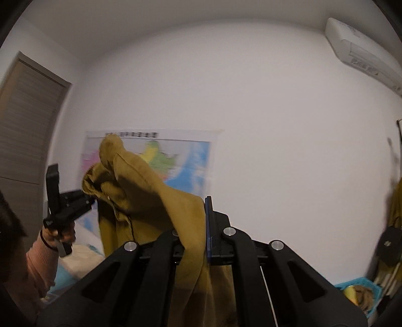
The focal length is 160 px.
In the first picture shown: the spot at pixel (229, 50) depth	59.5 centimeters
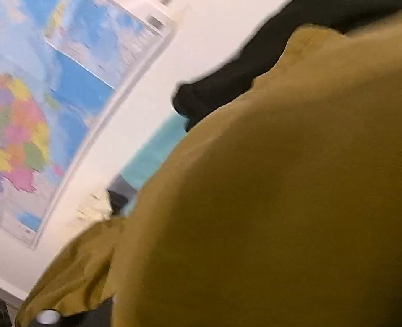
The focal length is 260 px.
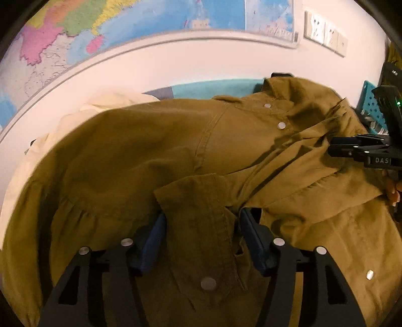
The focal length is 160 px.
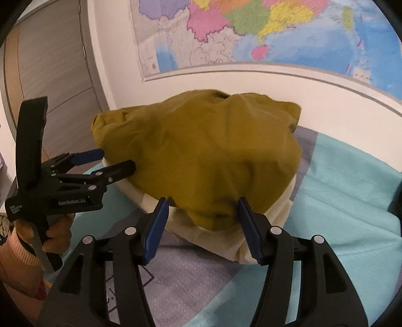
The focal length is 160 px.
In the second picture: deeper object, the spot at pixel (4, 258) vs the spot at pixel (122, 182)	the spot at pixel (4, 258)
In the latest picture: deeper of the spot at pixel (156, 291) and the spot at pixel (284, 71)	the spot at pixel (284, 71)
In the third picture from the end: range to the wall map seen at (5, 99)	43.1 centimeters
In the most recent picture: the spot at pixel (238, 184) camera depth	11.1 centimeters
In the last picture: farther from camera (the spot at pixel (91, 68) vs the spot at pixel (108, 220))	the spot at pixel (91, 68)
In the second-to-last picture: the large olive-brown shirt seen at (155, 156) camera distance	12.9 centimeters
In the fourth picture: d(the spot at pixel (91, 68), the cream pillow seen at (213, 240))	130.2 centimeters
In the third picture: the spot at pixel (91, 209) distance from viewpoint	10.3 centimeters
